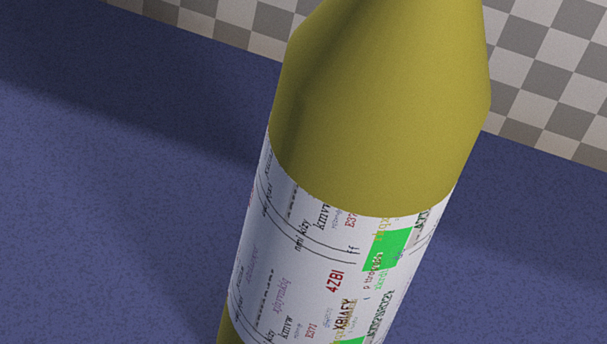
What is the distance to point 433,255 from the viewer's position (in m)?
0.551

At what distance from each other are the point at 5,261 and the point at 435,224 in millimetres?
227

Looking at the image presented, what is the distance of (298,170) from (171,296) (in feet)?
0.551

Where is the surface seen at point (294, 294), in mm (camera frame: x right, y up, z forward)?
(-4, -49, 399)

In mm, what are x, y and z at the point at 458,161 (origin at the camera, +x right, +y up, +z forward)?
(55, 4, 353)

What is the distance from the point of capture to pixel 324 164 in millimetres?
346

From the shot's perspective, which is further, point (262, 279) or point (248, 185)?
point (248, 185)

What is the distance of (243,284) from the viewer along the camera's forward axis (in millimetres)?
425

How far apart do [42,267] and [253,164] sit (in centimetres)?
13.6

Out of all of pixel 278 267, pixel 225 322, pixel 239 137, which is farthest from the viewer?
pixel 239 137

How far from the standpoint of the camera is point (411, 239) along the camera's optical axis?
1.235 feet

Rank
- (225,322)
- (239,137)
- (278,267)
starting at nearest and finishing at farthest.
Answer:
(278,267) → (225,322) → (239,137)

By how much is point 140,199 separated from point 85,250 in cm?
4.5

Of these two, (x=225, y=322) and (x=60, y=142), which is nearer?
(x=225, y=322)

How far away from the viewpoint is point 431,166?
34.3 cm

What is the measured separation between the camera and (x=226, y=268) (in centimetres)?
51.7

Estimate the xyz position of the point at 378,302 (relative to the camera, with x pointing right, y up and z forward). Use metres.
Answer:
(0.030, -0.053, 0.404)

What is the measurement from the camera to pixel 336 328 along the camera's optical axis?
0.410 meters

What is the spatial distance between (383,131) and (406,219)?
0.047m

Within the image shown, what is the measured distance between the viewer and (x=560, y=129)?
0.649 m

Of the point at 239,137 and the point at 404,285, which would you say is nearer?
the point at 404,285

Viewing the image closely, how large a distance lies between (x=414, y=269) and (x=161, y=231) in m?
0.168

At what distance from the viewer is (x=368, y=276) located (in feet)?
1.264
